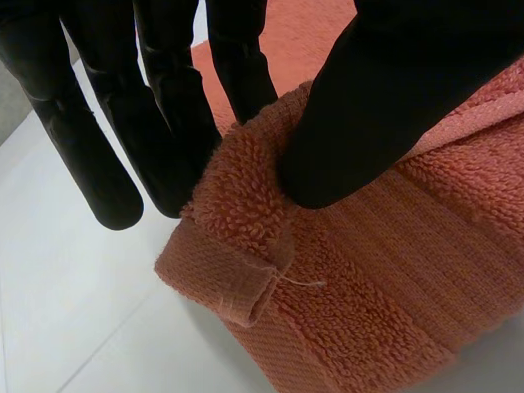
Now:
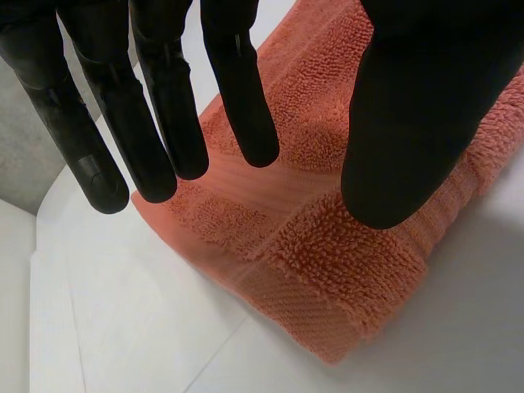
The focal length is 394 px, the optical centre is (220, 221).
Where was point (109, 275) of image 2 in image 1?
[38, 253]
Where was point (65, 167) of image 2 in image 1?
[3, 147]
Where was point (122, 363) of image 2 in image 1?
[42, 331]
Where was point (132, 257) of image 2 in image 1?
[61, 237]
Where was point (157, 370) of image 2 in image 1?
[74, 336]
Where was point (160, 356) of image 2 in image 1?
[78, 324]
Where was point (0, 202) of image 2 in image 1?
out of view
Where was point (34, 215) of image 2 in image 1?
out of view
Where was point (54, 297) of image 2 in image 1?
out of view
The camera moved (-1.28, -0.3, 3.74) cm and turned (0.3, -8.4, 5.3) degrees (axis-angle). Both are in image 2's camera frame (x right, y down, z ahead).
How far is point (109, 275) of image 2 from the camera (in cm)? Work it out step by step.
In image 1: (38, 253)
Lens distortion: small
With the camera's turn undone = (38, 253) rotated by (-0.3, 8.4, -5.3) degrees = (107, 267)
Disparity in y = 267 − 275 = -8 px, too small to triangulate
Depth by eye ≈ 31.9 cm
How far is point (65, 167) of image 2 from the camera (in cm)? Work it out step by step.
In image 1: (3, 147)
Lens distortion: small
With the camera's turn undone = (3, 147) rotated by (-0.3, 8.4, -5.3) degrees = (68, 170)
Disparity in x = 68 − 65 = 3 px, too small to triangulate
Depth by eye ≈ 64.7 cm
